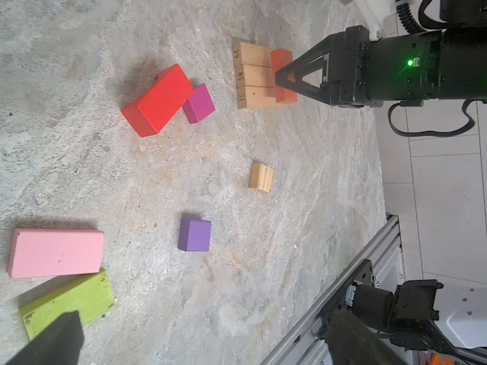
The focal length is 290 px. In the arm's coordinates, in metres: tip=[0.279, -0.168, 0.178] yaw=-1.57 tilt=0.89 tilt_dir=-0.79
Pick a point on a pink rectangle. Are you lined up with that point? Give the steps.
Pink rectangle: at (48, 252)
Going straight down, the gripper lands at: (61, 256)
Gap right in the image ≈ -0.009 m
Gap up in the image ≈ 0.004 m
Image right, in the arm's axes = (cos(yaw), sin(yaw)) = (cos(-1.57), sin(-1.57)) = (0.001, -1.000)
Image up, in the arm's axes = (-sin(yaw), cos(yaw)) = (1.000, 0.001)
Move = gap right × image right + gap up × image up = -0.009 × (0.001, -1.000) + 0.004 × (1.000, 0.001) = (0.004, 0.009) m
Target = tip + move = (0.279, -0.168) + (0.004, 0.009) = (0.283, -0.159) m
Distance to move = √(0.004² + 0.009²) = 0.010 m
Lined up (within 0.02 m)? 0.010 < 0.02, so yes
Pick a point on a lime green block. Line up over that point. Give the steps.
Lime green block: at (86, 295)
Going straight down, the gripper lands at: (61, 256)
Gap right in the image ≈ 0.019 m
Gap up in the image ≈ -0.030 m
Image right, in the arm's axes = (cos(yaw), sin(yaw)) = (cos(-1.57), sin(-1.57)) = (0.001, -1.000)
Image up, in the arm's axes = (-sin(yaw), cos(yaw)) = (1.000, 0.001)
Move = gap right × image right + gap up × image up = 0.019 × (0.001, -1.000) + (-0.030) × (1.000, 0.001) = (-0.030, -0.019) m
Target = tip + move = (0.279, -0.168) + (-0.030, -0.019) = (0.249, -0.187) m
Distance to move = √((-0.030)² + (-0.019)²) = 0.036 m
Lined up to begin with (within 0.02 m)? 0.036 ≥ 0.02, so no
